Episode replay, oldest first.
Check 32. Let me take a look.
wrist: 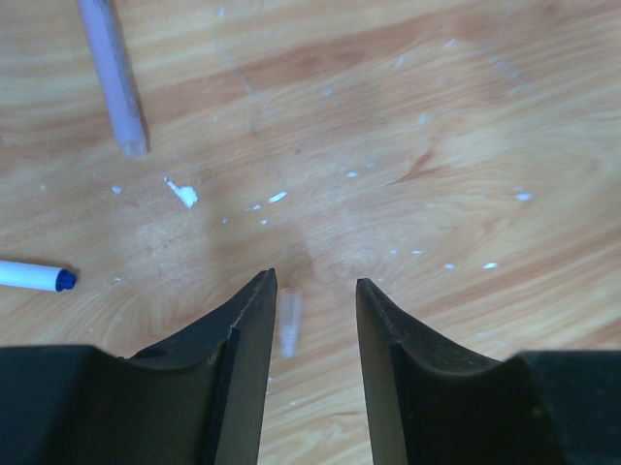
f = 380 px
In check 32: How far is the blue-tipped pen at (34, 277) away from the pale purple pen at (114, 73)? I get 9.0 cm.
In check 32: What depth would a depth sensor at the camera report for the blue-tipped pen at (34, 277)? Around 15.4 cm.
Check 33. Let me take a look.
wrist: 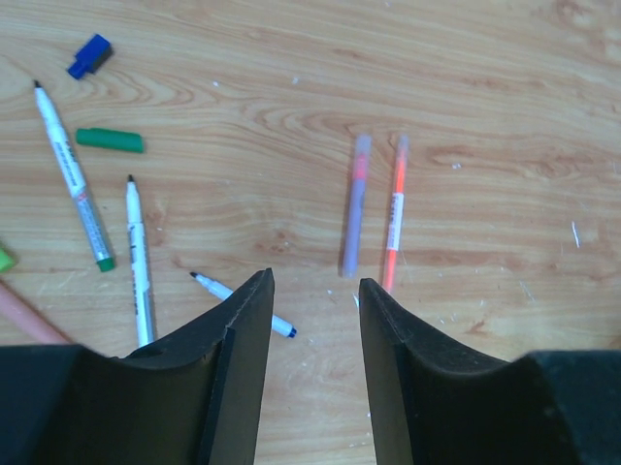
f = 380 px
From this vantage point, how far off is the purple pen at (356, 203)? Depth: 30.5 cm.
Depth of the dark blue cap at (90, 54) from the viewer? The dark blue cap at (90, 54) sits about 25.4 cm away.
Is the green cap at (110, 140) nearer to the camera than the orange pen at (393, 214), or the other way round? The green cap, by the look of it.
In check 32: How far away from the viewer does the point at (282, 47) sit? Looks like 17.1 cm.
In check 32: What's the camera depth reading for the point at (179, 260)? I'd estimate 17.4 cm.
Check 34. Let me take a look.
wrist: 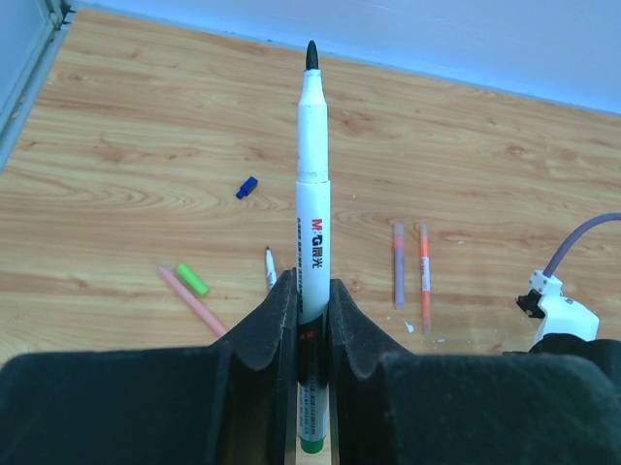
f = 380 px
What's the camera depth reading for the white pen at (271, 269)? Around 44.2 cm.
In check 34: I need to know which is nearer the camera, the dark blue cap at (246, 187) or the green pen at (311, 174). The green pen, by the look of it.
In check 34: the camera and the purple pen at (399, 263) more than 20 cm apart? yep
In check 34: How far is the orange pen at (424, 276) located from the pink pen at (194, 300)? ~28.2 cm
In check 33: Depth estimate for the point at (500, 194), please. It's roughly 36.4 cm from the lens.
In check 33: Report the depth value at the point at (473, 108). Around 36.6 cm.
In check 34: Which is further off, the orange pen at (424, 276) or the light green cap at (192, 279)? The orange pen is further away.
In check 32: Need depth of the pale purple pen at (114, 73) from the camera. Somewhere near 14.9 cm.
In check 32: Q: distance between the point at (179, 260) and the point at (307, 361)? About 8.2 cm.
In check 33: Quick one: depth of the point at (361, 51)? It's about 33.4 cm away.
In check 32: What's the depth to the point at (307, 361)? I'd say 19.5 cm.
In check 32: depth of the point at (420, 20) The camera is 18.3 cm from the point at (420, 20).
